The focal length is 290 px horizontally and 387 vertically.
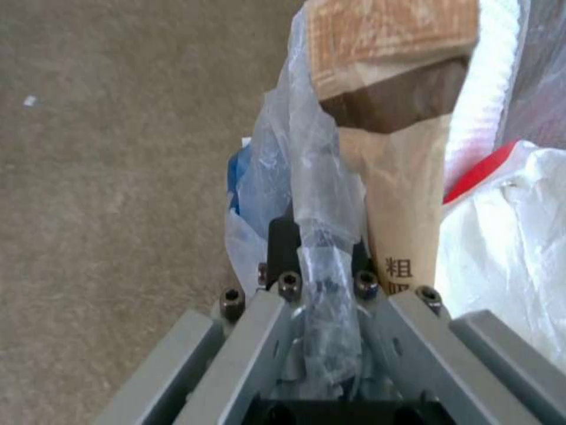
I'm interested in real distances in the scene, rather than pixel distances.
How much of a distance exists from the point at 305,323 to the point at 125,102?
0.411 m

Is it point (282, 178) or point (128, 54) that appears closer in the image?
point (282, 178)

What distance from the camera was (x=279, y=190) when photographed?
0.149 m

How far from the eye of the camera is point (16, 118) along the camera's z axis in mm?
363

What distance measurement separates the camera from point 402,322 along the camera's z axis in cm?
8.3

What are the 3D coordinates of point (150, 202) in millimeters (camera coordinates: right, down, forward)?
(-174, -12, 377)

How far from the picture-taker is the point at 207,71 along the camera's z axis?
456 millimetres

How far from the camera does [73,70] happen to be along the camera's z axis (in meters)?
0.399

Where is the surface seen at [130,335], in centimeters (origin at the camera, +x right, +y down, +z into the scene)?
(-17.6, 10.5, 33.0)

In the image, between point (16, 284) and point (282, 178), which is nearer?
point (282, 178)

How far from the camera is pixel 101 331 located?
32.4cm

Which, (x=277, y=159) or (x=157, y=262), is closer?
(x=277, y=159)

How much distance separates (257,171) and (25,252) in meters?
0.331

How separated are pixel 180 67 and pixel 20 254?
0.276 metres

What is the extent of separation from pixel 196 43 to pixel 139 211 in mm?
231

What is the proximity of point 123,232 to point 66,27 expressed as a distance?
25.7 cm

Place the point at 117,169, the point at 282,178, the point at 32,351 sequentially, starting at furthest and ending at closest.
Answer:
the point at 117,169, the point at 32,351, the point at 282,178

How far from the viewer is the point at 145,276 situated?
352 mm

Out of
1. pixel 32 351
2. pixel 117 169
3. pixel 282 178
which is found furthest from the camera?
pixel 117 169

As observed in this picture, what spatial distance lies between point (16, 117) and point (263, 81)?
0.338 metres

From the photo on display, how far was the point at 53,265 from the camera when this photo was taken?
0.328 metres

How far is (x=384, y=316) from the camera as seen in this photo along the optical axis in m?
0.092

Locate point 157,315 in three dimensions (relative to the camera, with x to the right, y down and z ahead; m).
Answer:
(-0.150, 0.091, 0.344)
